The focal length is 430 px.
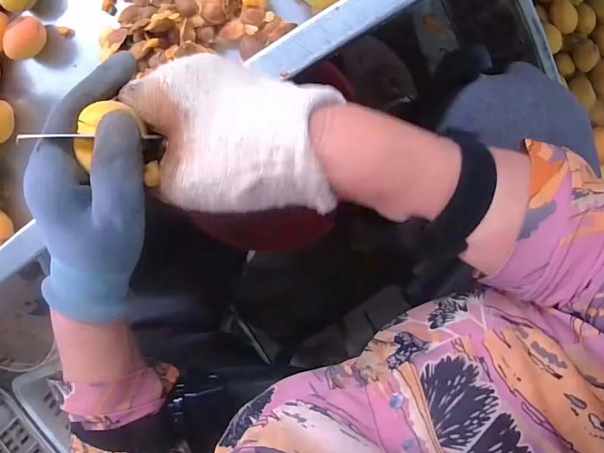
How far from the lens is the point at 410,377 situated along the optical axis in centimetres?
23.3

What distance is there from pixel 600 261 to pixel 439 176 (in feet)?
0.36

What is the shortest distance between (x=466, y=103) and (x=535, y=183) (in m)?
0.13

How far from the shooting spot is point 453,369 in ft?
0.71

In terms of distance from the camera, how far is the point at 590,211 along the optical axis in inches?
7.49

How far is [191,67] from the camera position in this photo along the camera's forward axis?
0.613 ft

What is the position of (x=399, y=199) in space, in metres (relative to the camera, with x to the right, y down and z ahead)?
(0.044, -0.012, 0.190)

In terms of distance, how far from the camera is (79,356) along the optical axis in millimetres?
235

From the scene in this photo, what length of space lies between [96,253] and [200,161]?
8.0 centimetres

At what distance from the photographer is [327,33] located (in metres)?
0.25

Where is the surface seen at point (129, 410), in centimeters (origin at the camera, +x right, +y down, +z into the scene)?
(-10.9, 12.6, 25.2)

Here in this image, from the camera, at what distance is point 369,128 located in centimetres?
18.6

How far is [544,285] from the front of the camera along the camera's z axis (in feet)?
0.68

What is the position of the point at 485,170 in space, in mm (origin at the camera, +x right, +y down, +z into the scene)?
(92, -25, 199)

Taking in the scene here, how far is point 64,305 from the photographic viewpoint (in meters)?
0.23
